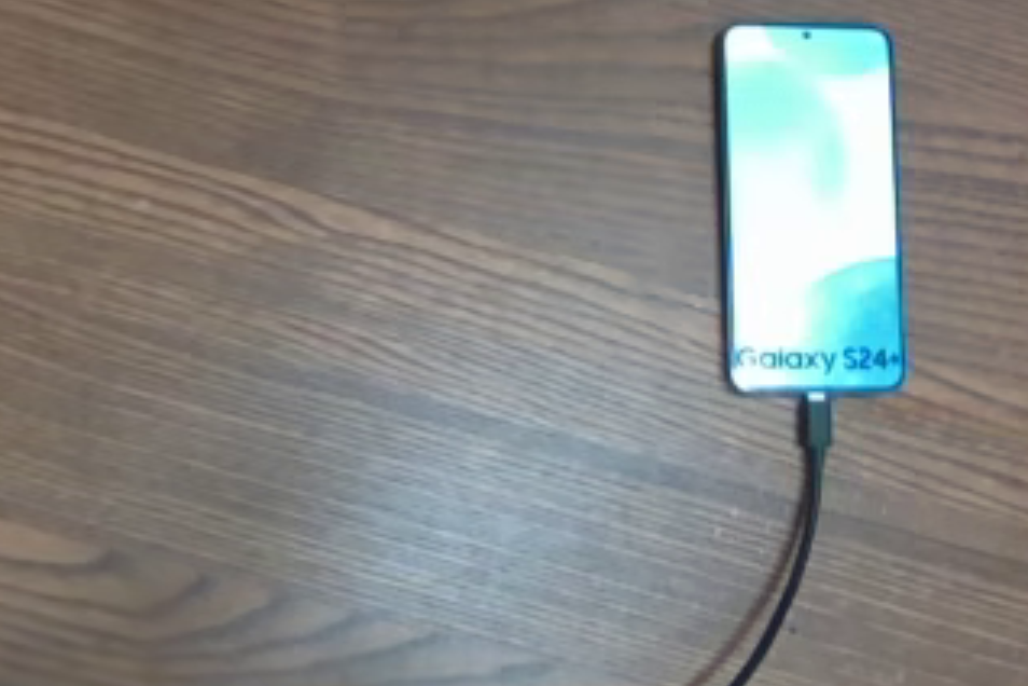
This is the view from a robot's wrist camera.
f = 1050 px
Input: How far should the jaws open to grab the phone? Reply in plain English.
Output: The width across the phone works out to 7.4 centimeters.
Input: distance from camera to the phone? Reply in plain English.
Output: Along the camera's viewing axis, the phone is 43.6 centimeters out.
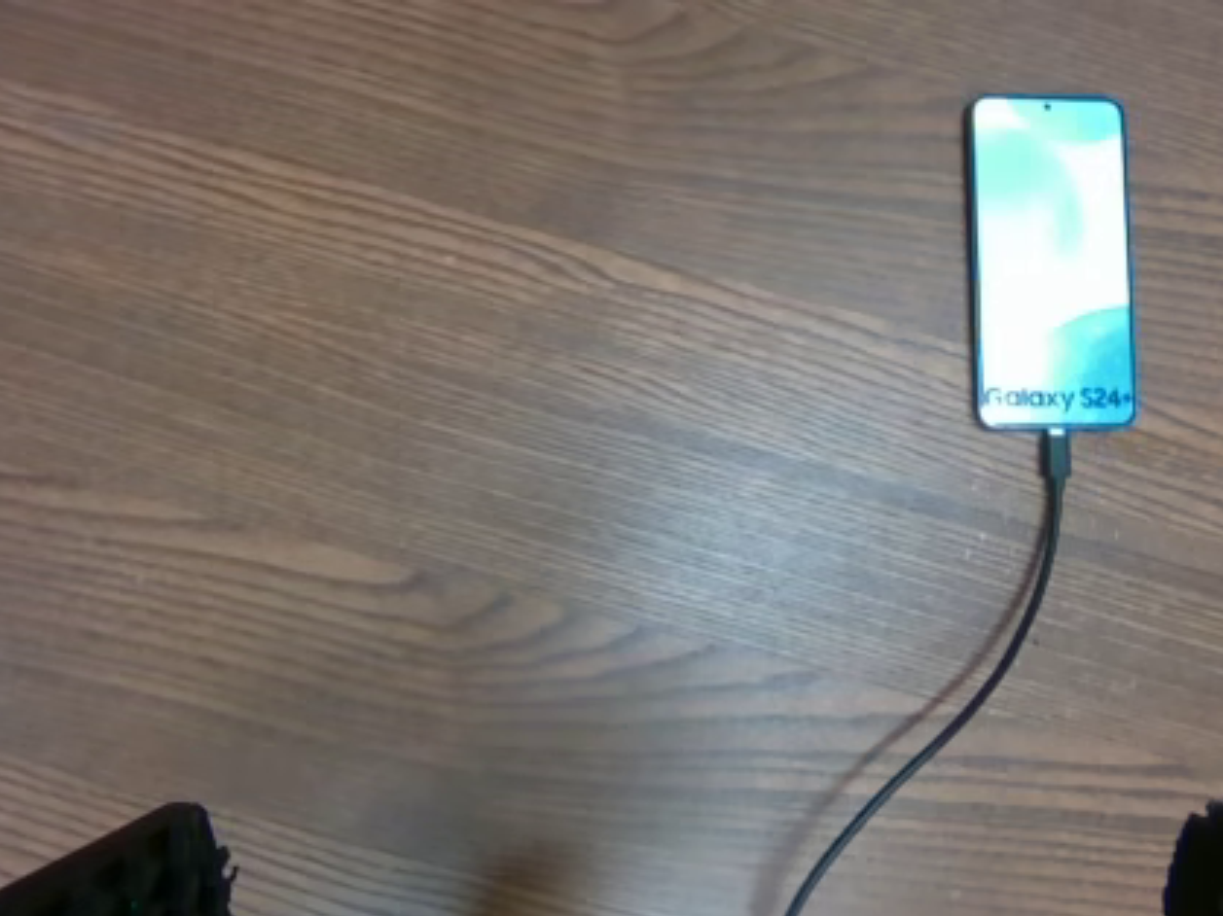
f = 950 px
Input: distance from camera to the phone? Reply in plain English.
Output: Along the camera's viewing axis, the phone is 43.6 centimeters out.
